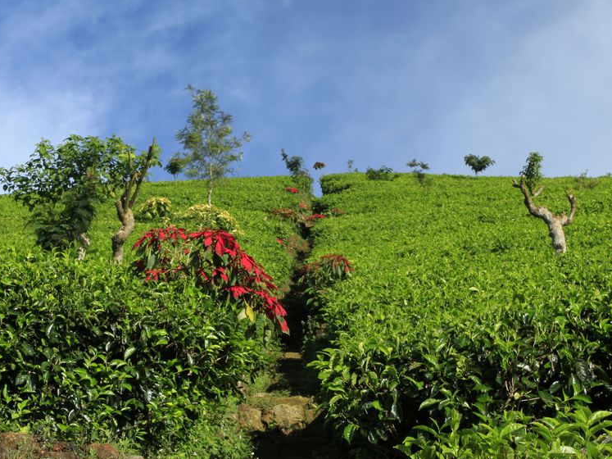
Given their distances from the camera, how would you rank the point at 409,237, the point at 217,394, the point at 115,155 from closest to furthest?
the point at 217,394 → the point at 115,155 → the point at 409,237

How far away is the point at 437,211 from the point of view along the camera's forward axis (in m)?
27.7

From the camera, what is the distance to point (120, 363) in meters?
7.00

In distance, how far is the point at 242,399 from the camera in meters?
9.29

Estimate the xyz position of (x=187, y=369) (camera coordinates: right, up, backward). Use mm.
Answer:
(-1639, -1930, -7569)

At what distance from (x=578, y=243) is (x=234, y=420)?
11464 mm

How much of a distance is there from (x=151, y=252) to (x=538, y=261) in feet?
29.3

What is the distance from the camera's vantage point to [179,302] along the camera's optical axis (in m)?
7.87

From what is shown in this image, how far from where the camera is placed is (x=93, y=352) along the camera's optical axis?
23.1 ft

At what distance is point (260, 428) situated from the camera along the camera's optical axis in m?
8.91

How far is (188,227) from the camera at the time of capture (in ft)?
55.9

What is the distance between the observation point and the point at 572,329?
6106 mm

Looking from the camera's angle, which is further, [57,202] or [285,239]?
[285,239]

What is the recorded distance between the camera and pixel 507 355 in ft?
18.2

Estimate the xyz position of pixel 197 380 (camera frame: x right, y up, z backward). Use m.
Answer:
(-1.53, -2.14, -7.75)

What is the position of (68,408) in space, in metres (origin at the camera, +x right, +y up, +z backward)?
(-2.93, -2.21, -6.77)

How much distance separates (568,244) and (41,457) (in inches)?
565

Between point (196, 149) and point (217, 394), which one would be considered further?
point (196, 149)

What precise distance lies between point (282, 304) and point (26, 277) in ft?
27.4

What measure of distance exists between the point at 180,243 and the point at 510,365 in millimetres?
5677

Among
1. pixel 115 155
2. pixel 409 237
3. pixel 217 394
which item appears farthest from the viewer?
pixel 409 237

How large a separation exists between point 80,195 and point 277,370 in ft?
18.6

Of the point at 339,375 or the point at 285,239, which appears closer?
the point at 339,375
